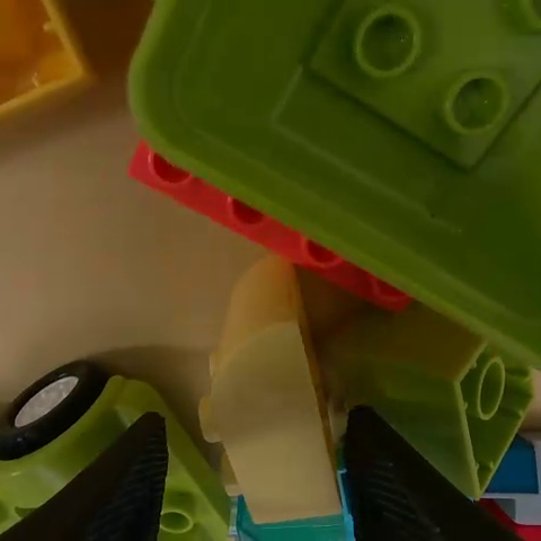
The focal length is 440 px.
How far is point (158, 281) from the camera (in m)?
0.108
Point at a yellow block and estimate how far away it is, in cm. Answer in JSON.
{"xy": [274, 441], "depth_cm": 8.5}
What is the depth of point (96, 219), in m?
0.103
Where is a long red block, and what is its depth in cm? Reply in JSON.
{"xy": [251, 225], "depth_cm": 8.2}
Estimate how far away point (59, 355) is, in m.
0.119
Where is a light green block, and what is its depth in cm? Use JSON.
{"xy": [415, 395], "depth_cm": 8.4}
